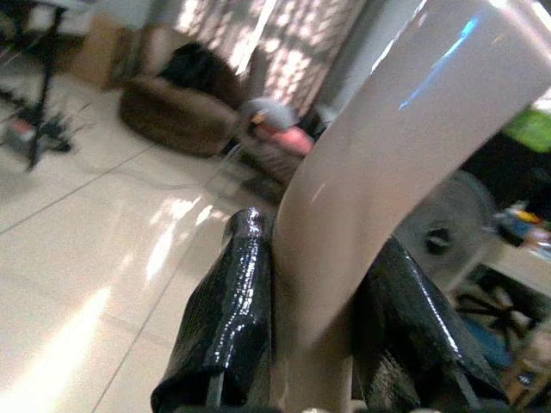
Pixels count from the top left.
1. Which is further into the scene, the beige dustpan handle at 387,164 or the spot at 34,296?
When the beige dustpan handle at 387,164 and the spot at 34,296 are compared by camera distance, the farther is the spot at 34,296.
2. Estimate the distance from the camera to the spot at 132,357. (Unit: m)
The image puts the spot at 132,357 at a depth of 0.923m.
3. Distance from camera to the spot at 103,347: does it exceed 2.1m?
No
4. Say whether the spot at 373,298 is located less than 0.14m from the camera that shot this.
Yes
